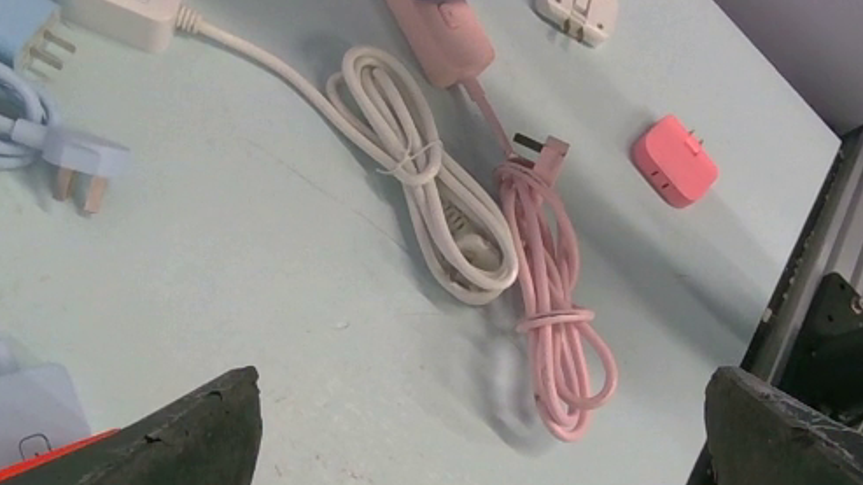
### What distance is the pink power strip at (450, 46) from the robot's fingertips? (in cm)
Around 39.1 centimeters, I'd say.

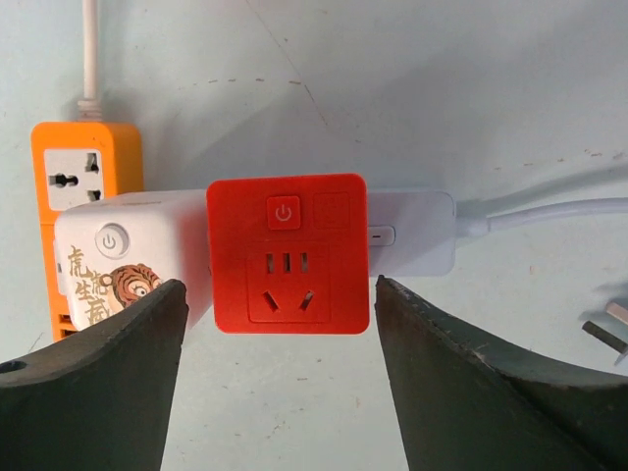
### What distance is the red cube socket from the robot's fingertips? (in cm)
Around 2.3 centimeters, I'd say.

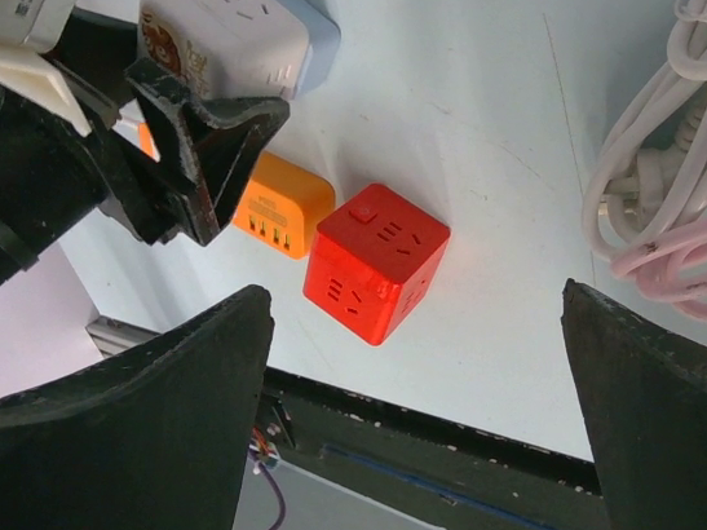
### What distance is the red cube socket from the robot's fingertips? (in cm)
Around 16.2 centimeters, I'd say.

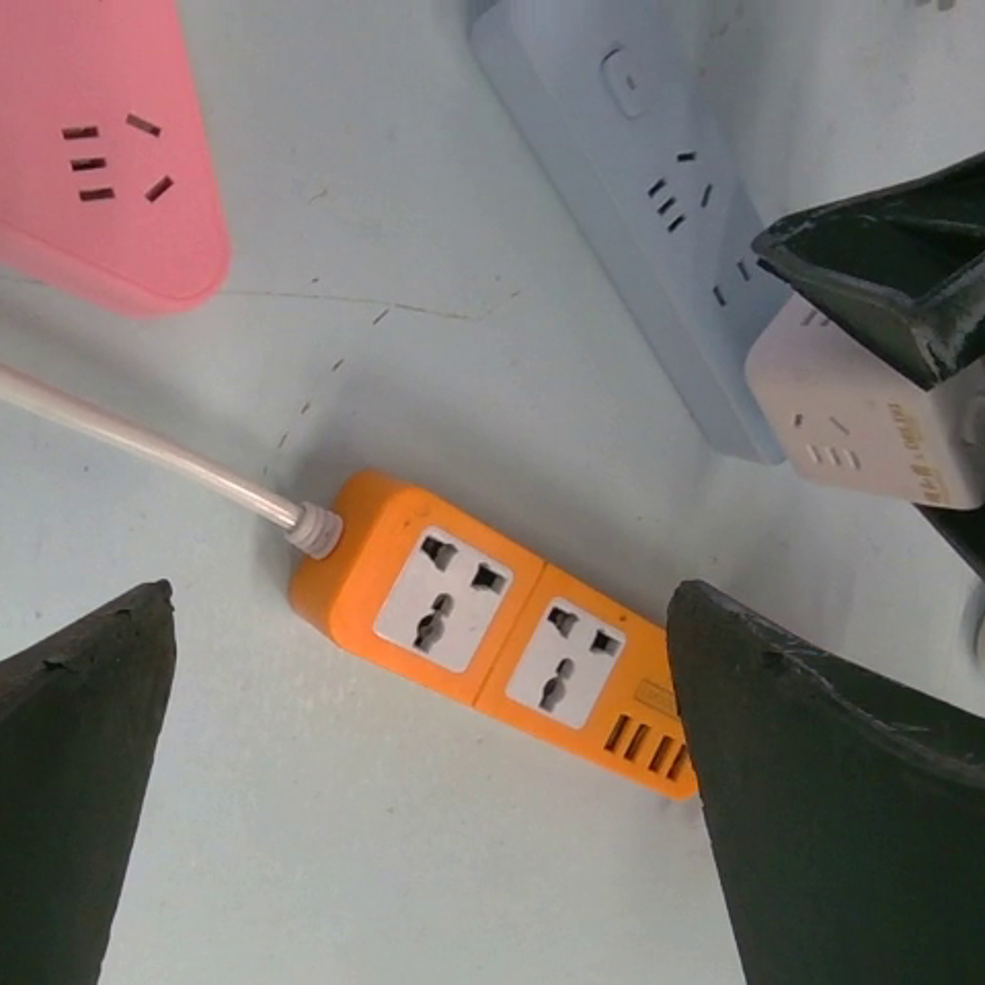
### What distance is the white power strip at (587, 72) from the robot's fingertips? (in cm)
Around 17.4 centimeters, I'd say.

